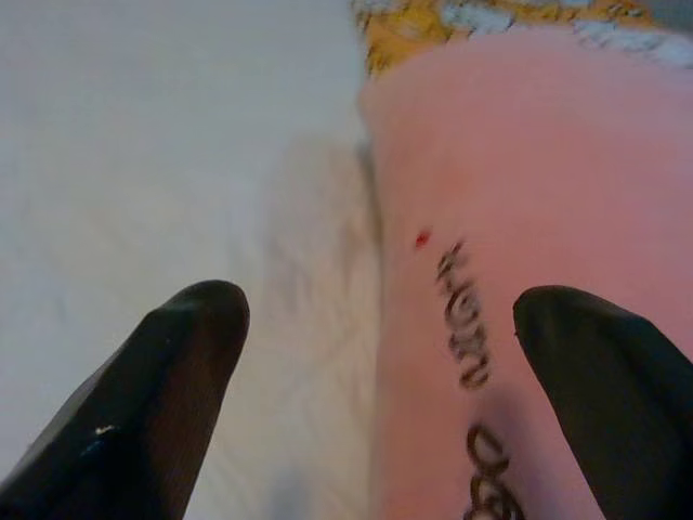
How far away from the viewer does the spot at pixel (513,78) sit? Report lengths in cm.
Answer:
25.0 cm
Which is at less depth: the spot at pixel (231,147) or the spot at pixel (453,366)?
Answer:
the spot at pixel (453,366)
Would you say the spot at pixel (21,384) or the spot at pixel (426,430) is farther from the camera?
Answer:
the spot at pixel (21,384)
